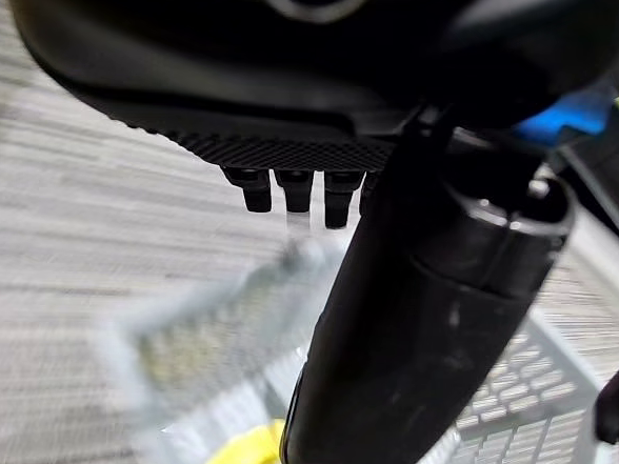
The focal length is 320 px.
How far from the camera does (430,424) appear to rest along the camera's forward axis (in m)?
0.07

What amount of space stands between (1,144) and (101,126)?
0.700ft

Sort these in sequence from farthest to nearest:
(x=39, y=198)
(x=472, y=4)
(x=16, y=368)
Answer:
1. (x=39, y=198)
2. (x=16, y=368)
3. (x=472, y=4)

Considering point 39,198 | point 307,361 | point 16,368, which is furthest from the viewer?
point 39,198

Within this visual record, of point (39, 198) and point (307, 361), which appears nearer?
point (307, 361)

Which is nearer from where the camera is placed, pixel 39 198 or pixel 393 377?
pixel 393 377

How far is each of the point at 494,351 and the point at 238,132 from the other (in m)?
0.07

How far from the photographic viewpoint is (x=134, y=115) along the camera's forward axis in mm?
65

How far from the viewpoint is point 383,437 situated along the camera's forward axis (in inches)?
2.90

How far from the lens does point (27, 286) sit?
60.9 centimetres

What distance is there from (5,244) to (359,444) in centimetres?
81.5

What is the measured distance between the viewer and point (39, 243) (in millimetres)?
663

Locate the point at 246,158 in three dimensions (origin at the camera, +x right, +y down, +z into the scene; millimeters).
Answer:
(-17, -20, 90)

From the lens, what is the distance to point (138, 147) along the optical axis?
0.90m

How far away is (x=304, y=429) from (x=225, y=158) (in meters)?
0.08

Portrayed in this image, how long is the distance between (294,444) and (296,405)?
12 mm

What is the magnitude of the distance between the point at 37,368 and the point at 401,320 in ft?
2.31

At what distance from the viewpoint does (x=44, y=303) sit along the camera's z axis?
1.981ft

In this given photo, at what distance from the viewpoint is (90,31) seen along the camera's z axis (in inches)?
1.94

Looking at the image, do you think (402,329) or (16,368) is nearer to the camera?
(402,329)

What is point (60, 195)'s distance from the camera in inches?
29.02

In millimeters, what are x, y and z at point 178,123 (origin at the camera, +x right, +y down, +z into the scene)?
(-26, -22, 67)

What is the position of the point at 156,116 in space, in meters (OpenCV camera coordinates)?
(-0.029, -0.022, 0.064)
